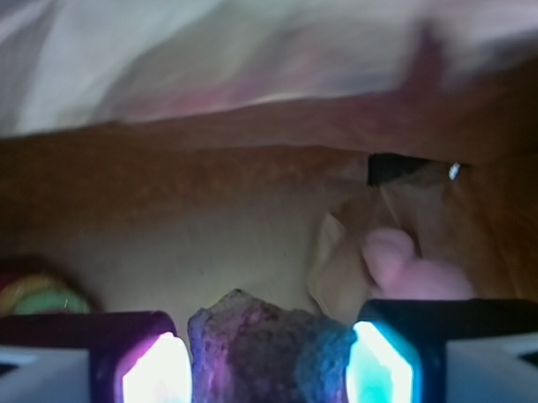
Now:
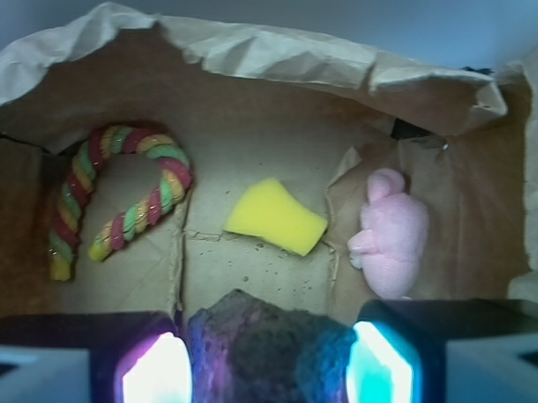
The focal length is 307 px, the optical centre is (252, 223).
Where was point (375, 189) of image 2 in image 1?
[382, 266]
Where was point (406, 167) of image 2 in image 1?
[404, 219]
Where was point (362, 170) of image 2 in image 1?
[349, 242]
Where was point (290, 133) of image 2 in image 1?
[233, 217]
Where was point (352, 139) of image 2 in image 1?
[318, 202]
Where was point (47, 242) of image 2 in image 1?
out of view
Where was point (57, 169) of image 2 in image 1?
out of view
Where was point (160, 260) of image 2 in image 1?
out of view
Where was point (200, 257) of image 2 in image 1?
out of view
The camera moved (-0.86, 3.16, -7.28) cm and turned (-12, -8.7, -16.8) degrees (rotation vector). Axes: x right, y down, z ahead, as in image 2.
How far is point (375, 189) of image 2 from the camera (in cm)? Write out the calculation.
Match in image 1: (382, 266)
Lens distortion: small
Without the rotation = (382, 266) rotated by (12, 8.7, 16.8) degrees = (427, 248)
Disparity in y = 248 − 189 = 59 px
Pixels from centre = 248 − 223 = 25 px
Depth = (focal length × move down − pixels from centre × move ahead) ÷ disparity = (307 × 3.16 − 25 × (-7.28)) ÷ 59 = (970.12 − (-182)) ÷ 59 = 1152.12 ÷ 59 = 19.5 cm
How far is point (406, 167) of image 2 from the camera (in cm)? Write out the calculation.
Match in image 1: (404, 219)
Lens distortion: small
Without the rotation = (404, 219) rotated by (12, 8.7, 16.8) degrees = (472, 208)
Disparity in x = 472 − 406 = 66 px
Pixels from centre = 472 − 252 = 220 px
Depth = (focal length × move right − pixels from centre × move ahead) ÷ disparity = (307 × (-0.86) − 220 × (-7.28)) ÷ 66 = (-264.02 − (-1601.6)) ÷ 66 = 1337.58 ÷ 66 = 20.3 cm
